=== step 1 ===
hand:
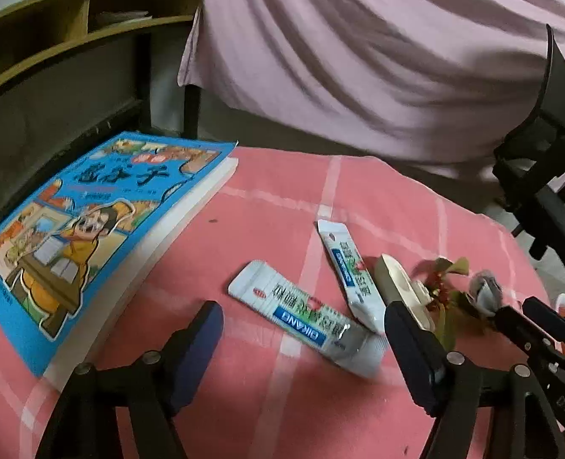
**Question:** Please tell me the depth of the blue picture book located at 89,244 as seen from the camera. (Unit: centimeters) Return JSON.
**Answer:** {"value_cm": 10.8}

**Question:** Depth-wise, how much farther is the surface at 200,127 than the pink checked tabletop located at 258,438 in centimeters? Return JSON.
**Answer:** {"value_cm": 99.4}

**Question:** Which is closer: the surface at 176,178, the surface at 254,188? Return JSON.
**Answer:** {"value": "surface at 176,178"}

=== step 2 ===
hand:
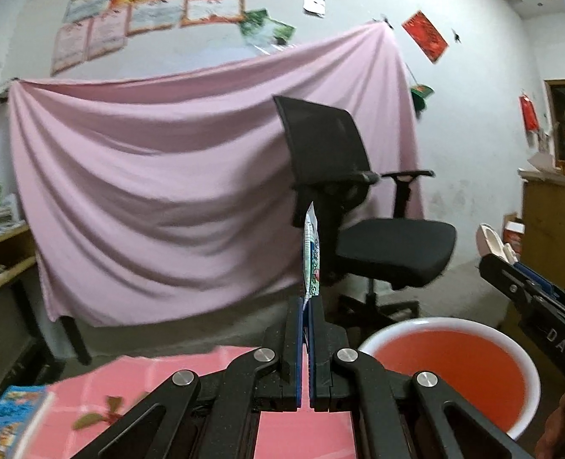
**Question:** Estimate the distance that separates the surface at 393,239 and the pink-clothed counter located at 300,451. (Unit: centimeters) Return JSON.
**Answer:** {"value_cm": 66.2}

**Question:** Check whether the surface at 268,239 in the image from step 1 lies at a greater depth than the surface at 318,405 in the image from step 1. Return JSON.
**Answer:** {"value": true}

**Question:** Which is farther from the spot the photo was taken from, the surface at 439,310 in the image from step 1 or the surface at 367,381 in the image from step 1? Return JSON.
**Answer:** {"value": "surface at 439,310 in the image from step 1"}

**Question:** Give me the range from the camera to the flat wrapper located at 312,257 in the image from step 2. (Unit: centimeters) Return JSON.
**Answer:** {"value_cm": 13.3}

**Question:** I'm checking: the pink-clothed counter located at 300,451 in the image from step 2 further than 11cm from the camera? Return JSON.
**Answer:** {"value": true}

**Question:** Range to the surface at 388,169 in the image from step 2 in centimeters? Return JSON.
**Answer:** {"value_cm": 112.7}

